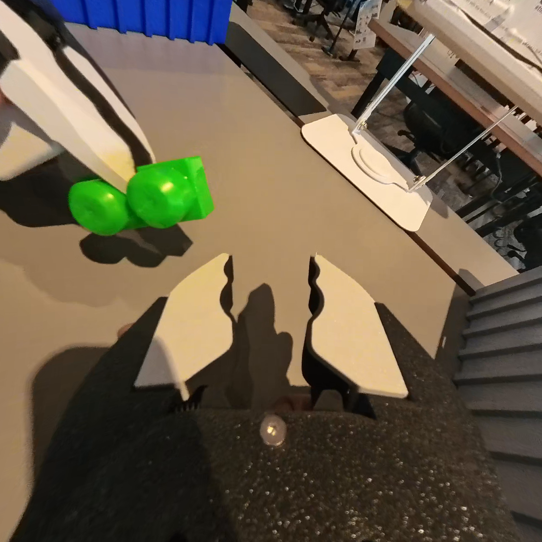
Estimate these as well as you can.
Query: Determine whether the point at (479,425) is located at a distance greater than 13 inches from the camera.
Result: No.
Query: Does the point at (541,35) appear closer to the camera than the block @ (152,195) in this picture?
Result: No.
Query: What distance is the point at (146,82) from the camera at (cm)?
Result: I'd estimate 25.6 centimeters.
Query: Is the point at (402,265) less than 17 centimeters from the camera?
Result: No.
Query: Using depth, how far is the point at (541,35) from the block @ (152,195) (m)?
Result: approx 0.422 meters
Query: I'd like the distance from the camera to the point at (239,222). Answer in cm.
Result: 21.4 centimeters or so.
